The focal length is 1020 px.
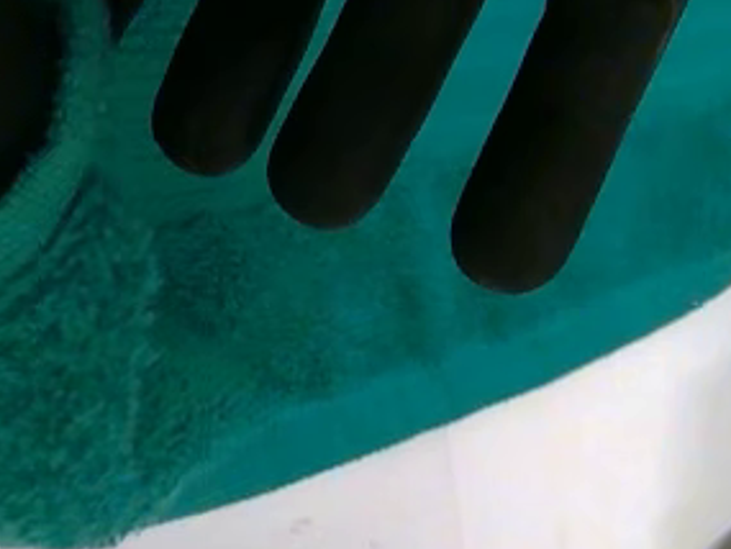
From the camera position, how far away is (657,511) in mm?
341

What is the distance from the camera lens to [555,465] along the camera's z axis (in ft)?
1.024

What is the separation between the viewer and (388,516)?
0.907 ft

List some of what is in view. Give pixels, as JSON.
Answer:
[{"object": "towel", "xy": [155, 339]}]

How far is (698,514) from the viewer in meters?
0.353

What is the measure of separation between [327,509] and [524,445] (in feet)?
0.226

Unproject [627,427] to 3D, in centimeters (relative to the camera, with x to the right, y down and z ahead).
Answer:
(7.9, 4.7, 33.1)

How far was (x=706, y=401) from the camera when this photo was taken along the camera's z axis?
35.6cm

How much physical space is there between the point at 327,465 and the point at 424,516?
37 millimetres

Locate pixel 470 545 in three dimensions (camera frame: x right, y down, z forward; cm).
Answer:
(2.8, 7.6, 29.4)

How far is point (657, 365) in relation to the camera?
1.117 feet

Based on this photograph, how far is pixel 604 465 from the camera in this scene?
32.4 centimetres

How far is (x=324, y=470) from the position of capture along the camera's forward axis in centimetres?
26.3
